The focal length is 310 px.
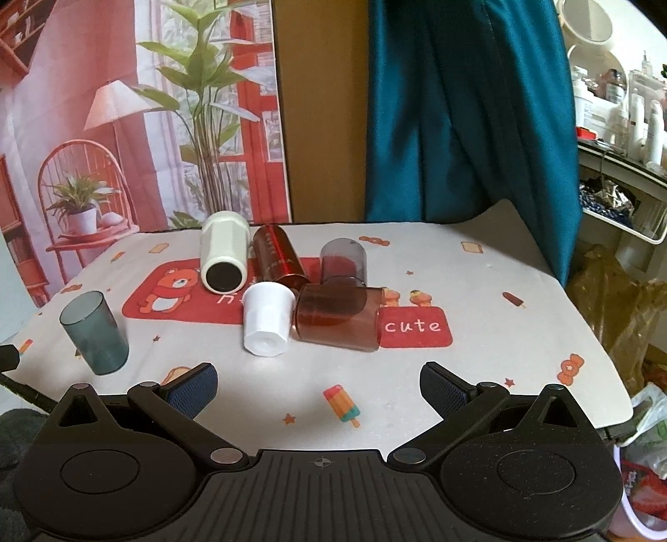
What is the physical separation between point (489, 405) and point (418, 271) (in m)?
0.42

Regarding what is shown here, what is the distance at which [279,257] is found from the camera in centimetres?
42.4

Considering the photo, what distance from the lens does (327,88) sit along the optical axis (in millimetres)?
581

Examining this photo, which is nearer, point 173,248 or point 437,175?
point 437,175

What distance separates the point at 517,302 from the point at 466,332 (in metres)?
0.12

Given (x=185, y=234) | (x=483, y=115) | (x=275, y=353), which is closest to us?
(x=275, y=353)

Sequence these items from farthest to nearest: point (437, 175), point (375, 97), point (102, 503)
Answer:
point (437, 175), point (375, 97), point (102, 503)

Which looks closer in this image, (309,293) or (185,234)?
(309,293)

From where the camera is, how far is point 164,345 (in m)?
0.37

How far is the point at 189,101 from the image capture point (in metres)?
0.67

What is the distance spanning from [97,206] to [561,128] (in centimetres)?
118.7

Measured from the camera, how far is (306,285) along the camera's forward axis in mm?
357

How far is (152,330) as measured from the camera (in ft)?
1.29

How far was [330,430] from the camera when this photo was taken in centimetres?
26.7

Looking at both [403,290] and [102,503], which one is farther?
[403,290]

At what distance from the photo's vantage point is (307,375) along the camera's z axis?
0.32 m

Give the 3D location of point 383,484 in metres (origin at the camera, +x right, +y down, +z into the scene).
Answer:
(0.011, 0.035, 0.048)

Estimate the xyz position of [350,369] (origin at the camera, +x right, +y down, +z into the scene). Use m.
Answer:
(0.030, 0.085, 0.326)

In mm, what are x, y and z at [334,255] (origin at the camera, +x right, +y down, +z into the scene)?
(16, -48, 422)

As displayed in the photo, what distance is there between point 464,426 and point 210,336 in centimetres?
36.4

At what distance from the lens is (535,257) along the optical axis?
47.4cm

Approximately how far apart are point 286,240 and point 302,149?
38.5 centimetres

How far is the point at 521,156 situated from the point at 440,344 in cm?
31.8
